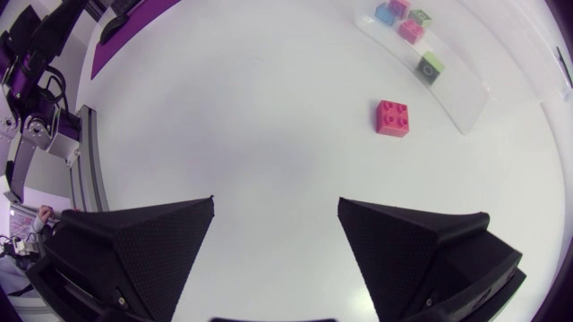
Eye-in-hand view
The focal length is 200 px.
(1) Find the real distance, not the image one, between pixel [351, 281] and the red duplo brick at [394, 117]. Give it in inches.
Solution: approx. 6.7 inches
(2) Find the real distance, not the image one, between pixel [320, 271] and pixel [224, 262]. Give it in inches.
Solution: approx. 3.9 inches
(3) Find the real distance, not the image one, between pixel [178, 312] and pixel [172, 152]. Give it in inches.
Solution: approx. 8.3 inches
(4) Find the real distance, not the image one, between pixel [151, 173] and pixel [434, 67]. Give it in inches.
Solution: approx. 14.9 inches
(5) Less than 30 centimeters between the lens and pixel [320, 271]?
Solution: yep
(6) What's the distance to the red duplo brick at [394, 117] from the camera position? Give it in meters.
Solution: approx. 0.181 meters
